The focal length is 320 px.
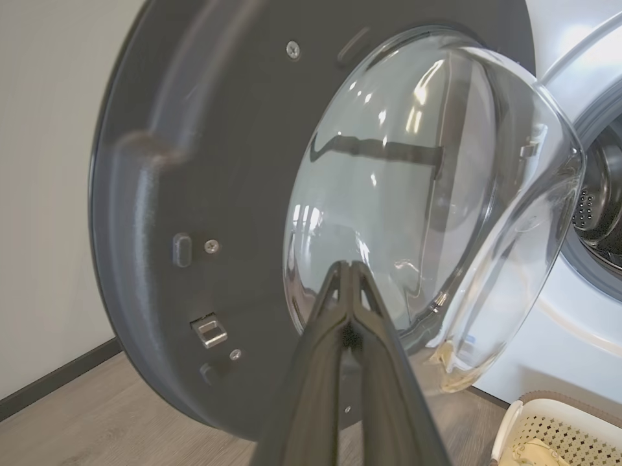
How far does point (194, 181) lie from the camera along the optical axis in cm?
13.6

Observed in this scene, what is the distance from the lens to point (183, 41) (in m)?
0.120

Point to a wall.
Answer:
[15,194]

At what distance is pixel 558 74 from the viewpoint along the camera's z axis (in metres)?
0.337

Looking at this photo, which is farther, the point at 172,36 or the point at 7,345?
the point at 7,345

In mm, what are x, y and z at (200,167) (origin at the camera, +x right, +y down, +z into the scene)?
(-44, -26, 135)

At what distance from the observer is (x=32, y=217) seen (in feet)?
2.237

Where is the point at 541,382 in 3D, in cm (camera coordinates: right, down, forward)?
(39.8, 26.2, 50.2)

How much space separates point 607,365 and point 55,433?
0.992 m

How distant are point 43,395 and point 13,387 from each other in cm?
6.7

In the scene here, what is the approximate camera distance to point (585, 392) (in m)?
0.455

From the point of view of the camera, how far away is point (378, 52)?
158mm

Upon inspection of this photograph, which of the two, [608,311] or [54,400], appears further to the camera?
[54,400]

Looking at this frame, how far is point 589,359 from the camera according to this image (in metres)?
0.431

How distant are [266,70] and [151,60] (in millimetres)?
43

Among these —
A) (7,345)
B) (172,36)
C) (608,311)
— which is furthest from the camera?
(7,345)

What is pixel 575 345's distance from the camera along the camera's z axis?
0.439 m

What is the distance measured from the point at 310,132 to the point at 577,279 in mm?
482
